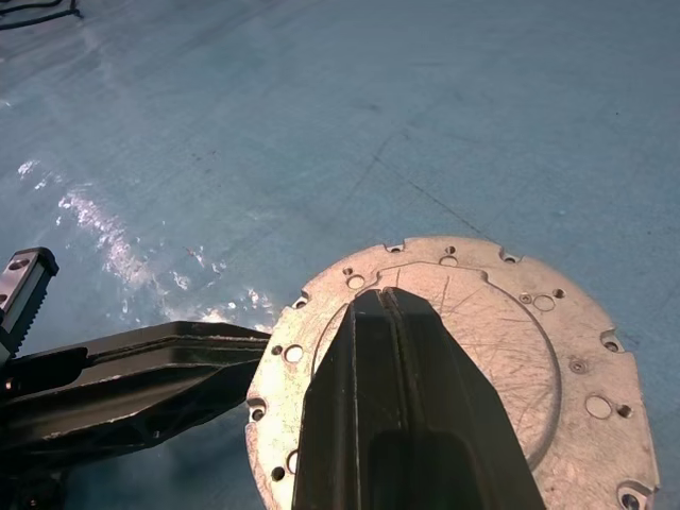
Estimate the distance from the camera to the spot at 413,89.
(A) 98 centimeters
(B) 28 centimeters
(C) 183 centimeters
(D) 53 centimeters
B
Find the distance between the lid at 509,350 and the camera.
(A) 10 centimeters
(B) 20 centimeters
A
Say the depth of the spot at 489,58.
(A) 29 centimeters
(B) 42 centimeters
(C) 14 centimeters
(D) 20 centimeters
A
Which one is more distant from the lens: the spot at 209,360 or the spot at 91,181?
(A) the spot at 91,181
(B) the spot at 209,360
A
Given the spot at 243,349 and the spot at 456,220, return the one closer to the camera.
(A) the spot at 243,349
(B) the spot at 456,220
A
